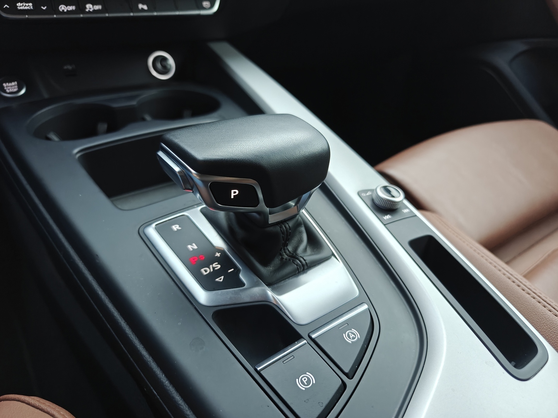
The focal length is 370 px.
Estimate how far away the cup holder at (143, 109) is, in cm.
39.3
